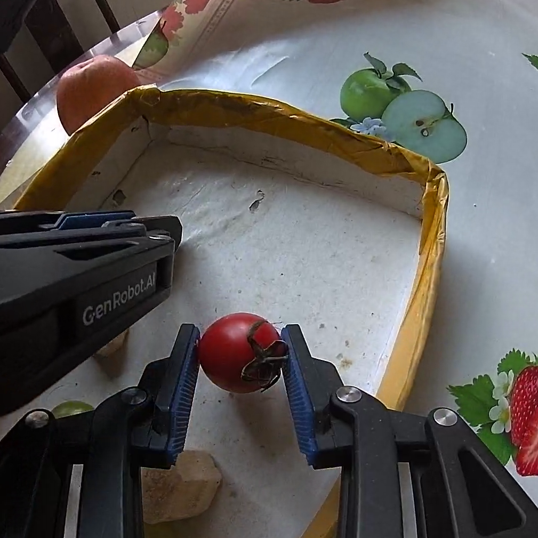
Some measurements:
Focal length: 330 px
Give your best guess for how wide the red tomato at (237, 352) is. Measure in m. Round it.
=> 0.03 metres
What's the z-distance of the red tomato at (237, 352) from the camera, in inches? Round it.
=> 4 inches
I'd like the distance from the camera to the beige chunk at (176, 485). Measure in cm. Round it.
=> 9 centimetres
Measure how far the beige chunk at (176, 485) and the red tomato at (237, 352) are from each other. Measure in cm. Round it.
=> 5 centimetres
